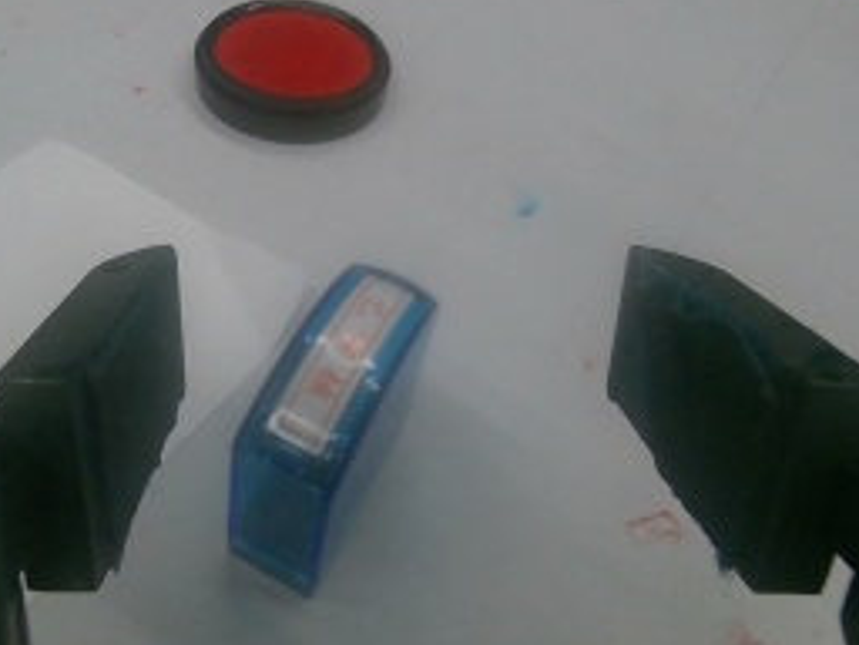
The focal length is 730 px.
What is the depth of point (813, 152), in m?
0.276
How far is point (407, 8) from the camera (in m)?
0.308
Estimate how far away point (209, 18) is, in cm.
28.7
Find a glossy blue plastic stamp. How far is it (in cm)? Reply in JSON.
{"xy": [313, 431], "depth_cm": 11.9}
